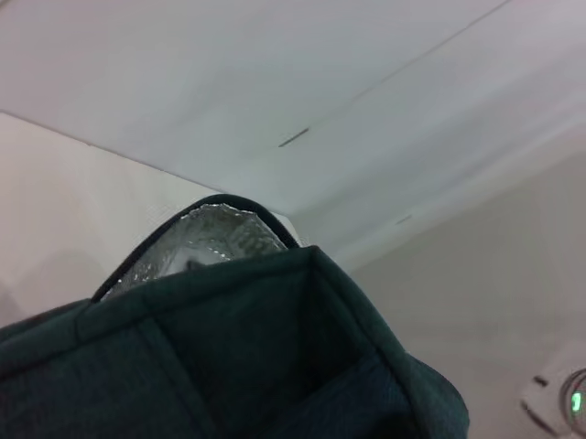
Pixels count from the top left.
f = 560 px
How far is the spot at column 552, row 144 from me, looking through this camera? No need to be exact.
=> 1.15 m
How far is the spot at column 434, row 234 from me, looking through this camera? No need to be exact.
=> 1.48 m
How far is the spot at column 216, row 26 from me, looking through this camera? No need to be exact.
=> 0.42 m
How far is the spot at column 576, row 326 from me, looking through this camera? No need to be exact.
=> 1.41 m
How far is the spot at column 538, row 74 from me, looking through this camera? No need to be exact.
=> 0.77 m
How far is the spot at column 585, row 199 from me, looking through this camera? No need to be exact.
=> 1.36 m
